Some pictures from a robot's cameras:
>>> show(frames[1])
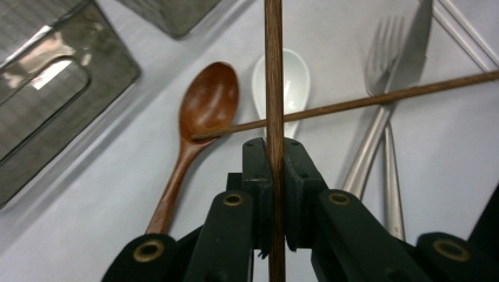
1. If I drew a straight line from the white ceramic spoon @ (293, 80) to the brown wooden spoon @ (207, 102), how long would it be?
Roughly 6.5 cm
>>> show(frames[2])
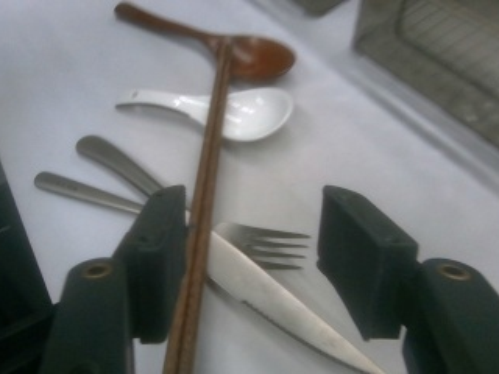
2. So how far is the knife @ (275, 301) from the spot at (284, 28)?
Roughly 20.9 cm
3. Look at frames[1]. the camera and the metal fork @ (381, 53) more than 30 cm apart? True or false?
False
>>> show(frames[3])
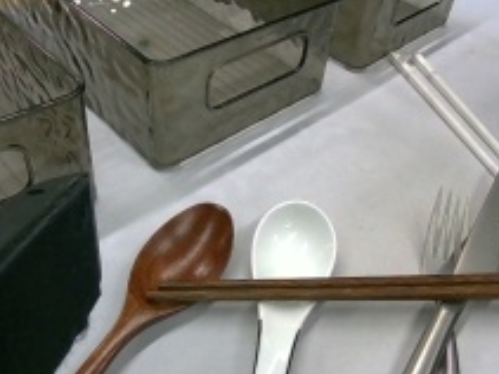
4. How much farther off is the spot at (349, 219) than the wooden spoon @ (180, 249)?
Roughly 4.3 cm
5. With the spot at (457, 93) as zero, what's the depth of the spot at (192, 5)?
Roughly 6.3 cm
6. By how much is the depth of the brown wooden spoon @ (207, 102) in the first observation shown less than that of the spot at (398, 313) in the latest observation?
7.1 cm
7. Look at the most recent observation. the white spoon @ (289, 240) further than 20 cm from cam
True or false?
True
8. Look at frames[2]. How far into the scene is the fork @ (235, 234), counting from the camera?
Roughly 19.5 cm
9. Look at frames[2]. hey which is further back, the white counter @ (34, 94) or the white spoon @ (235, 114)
The white counter
